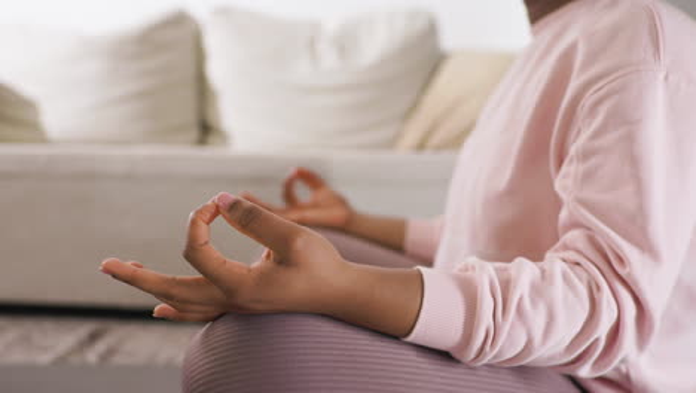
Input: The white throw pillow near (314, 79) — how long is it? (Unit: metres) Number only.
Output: 0.48
